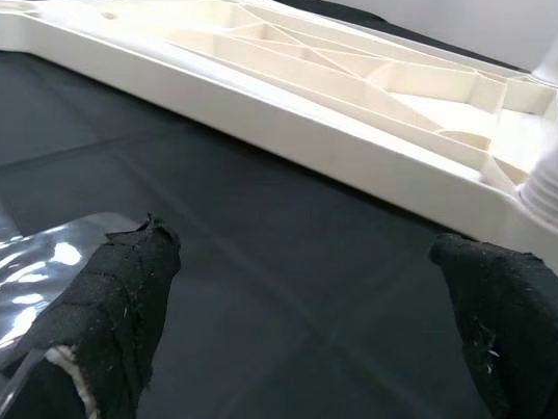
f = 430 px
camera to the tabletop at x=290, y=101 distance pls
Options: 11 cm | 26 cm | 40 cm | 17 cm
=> 26 cm
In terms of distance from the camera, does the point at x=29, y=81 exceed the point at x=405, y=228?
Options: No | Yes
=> Yes
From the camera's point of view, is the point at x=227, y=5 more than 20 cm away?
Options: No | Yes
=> Yes
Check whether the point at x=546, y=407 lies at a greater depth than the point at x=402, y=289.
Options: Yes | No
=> No
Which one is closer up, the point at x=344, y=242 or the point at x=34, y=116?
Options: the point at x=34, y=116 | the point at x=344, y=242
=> the point at x=344, y=242
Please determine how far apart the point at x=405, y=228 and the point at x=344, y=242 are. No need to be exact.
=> 4 cm
